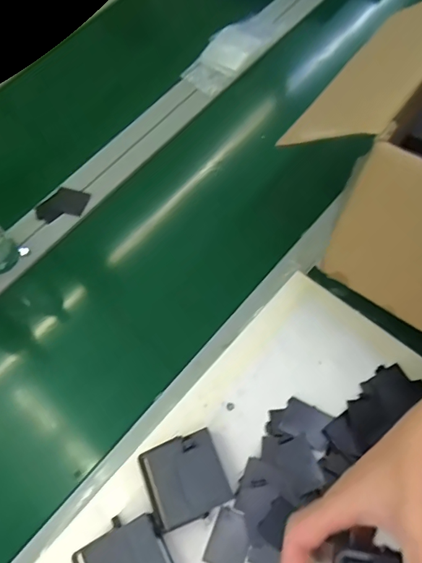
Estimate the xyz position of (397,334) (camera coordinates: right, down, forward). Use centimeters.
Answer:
(24.6, 7.0, 59.4)

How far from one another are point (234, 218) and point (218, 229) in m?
0.057

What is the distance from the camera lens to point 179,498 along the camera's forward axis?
0.507 metres

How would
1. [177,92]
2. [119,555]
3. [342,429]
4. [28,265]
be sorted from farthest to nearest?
[177,92]
[28,265]
[342,429]
[119,555]

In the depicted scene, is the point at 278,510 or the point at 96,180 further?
the point at 96,180

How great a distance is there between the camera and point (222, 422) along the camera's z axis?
0.578 meters

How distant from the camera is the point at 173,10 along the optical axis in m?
0.979

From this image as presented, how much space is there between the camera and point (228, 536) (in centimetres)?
51.7

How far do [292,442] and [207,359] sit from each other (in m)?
0.153

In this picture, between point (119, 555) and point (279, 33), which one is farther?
point (279, 33)

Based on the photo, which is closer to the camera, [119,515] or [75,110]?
[119,515]

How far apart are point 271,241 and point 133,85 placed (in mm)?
480

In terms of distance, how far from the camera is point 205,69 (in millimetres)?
845

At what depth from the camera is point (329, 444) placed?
54.2cm

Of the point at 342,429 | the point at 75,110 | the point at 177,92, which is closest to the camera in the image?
the point at 342,429

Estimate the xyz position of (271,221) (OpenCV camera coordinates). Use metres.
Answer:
(0.136, -0.136, 1.017)

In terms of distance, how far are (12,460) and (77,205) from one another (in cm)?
115.7

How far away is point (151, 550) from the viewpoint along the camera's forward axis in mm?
493

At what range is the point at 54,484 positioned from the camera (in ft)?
5.436

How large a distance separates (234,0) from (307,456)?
0.935 meters

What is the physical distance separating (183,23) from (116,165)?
1.365ft

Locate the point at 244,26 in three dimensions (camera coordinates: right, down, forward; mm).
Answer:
(67, -503, 891)

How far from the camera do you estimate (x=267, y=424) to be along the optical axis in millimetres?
565
